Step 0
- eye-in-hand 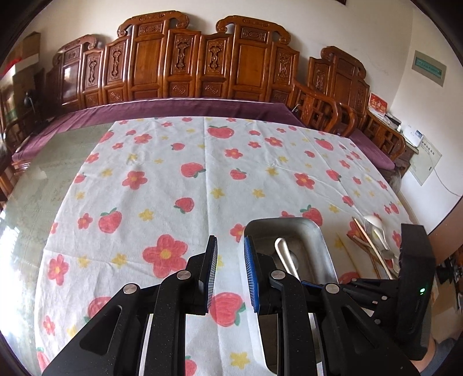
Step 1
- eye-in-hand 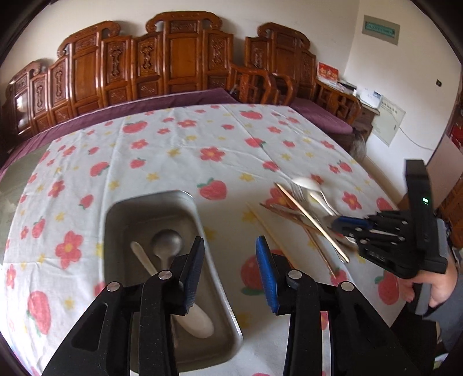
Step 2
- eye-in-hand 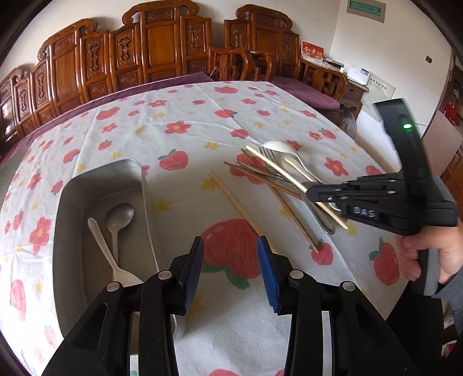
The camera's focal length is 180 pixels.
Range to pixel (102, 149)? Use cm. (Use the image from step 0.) 39.1 cm.
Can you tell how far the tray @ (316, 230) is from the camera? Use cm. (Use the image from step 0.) 25.0 cm.
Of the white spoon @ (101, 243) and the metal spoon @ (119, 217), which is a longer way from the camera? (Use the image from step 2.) The metal spoon.
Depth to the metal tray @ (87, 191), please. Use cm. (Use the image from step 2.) 18.7 cm.
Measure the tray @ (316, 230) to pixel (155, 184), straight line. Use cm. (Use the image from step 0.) 30.3 cm.
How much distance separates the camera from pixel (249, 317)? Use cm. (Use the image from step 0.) 18.7 cm.
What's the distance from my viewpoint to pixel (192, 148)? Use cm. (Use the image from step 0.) 43.0 cm.
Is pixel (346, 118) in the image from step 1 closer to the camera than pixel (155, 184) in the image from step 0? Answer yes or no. No.
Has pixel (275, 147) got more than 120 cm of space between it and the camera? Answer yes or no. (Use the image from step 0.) No.
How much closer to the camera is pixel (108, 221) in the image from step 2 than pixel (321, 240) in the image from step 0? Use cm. 4.5 cm.
